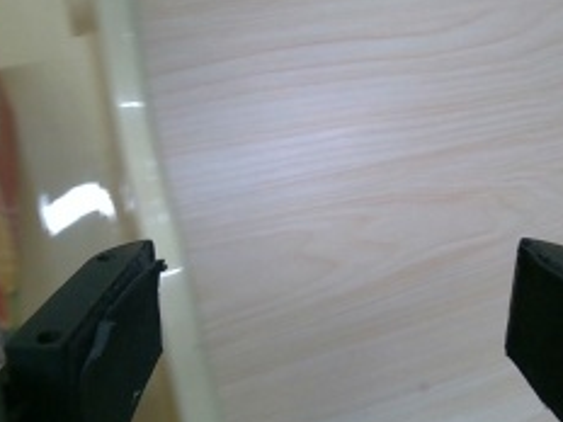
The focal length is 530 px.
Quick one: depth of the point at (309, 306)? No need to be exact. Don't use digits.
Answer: twelve inches
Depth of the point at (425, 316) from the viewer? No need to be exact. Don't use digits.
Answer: thirteen inches
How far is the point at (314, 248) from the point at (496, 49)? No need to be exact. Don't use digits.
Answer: seven inches
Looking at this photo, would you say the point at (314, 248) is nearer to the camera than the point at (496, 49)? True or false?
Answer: true
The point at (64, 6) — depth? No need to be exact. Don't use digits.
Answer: eleven inches
